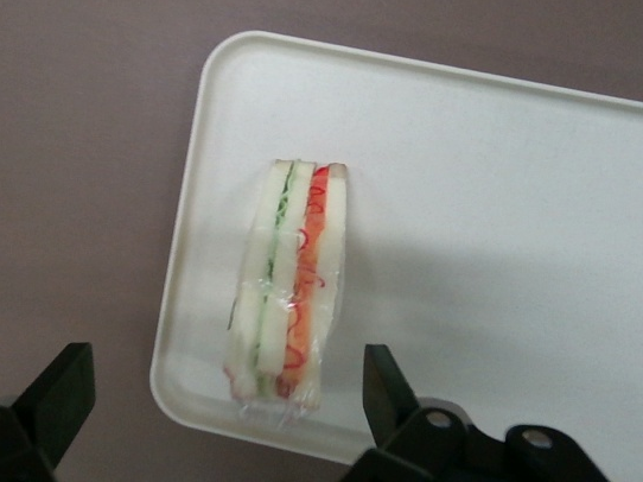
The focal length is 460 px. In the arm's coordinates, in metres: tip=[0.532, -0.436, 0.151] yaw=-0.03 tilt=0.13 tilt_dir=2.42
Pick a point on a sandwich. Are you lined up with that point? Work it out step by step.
Sandwich: pixel (287, 281)
Where the gripper would land: (255, 294)
Offset right in the image ≈ 0.016 m
Offset up in the image ≈ 0.005 m
Image right, in the arm's axes = (cos(yaw), sin(yaw)) = (cos(-0.03), sin(-0.03)) = (1.000, -0.030)
Image up, in the arm's axes = (-sin(yaw), cos(yaw)) = (0.030, 1.000)
Move = offset right × image right + offset up × image up = 0.016 × (1.000, -0.030) + 0.005 × (0.030, 1.000) = (0.016, 0.005) m
New position = tip + move = (0.532, -0.436) + (0.016, 0.005) = (0.548, -0.431) m
Length of the move = √(0.016² + 0.005²) = 0.017 m
Lined up (within 0.02 m)? 0.017 < 0.02, so yes
